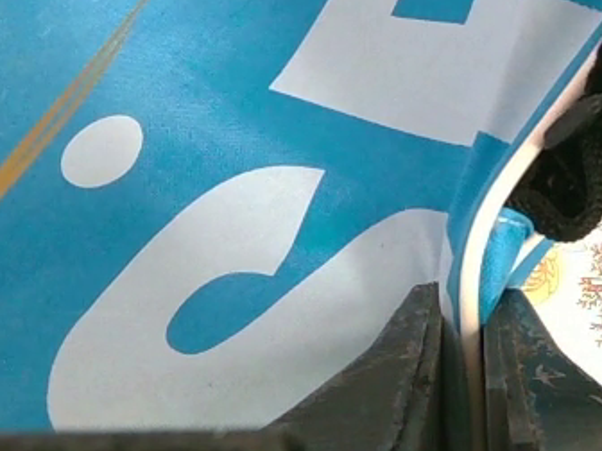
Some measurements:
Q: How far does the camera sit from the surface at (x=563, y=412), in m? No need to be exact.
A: It's 0.08 m away.
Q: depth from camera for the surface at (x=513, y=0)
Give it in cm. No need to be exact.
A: I'd estimate 15 cm.
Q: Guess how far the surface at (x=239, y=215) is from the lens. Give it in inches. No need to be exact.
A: 7 in.
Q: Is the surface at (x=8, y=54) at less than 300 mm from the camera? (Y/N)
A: Y
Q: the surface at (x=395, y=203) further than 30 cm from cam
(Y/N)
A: N
